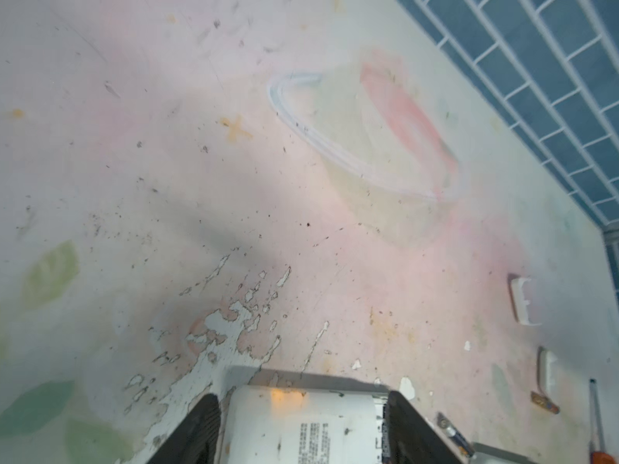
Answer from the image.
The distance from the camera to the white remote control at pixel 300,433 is 13.8 cm.
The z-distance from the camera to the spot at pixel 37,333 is 10.8 cm.
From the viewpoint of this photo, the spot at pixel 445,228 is 30.1 cm away.
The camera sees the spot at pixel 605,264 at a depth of 60.2 cm.
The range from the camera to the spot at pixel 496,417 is 25.7 cm.
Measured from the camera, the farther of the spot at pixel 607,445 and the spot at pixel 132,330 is the spot at pixel 607,445.
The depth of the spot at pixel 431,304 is 25.2 cm.
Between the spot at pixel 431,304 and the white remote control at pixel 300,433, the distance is 17.2 cm.
